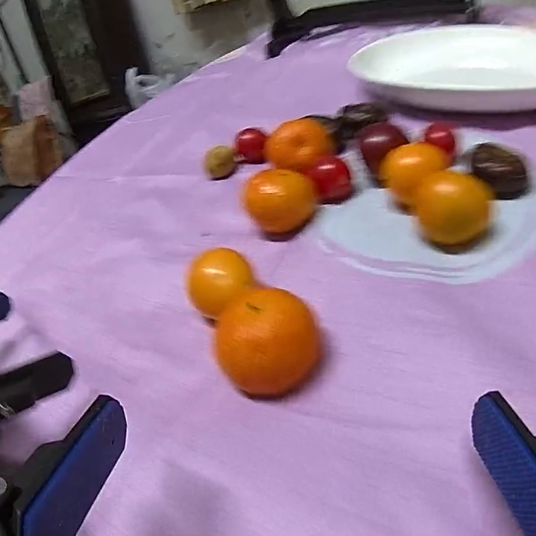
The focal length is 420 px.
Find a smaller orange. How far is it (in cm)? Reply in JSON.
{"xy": [220, 280], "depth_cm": 19.0}
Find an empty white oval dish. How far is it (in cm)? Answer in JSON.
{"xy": [476, 67], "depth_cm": 37.7}
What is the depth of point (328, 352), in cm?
17.3
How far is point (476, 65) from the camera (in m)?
0.381
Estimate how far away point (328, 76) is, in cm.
45.0
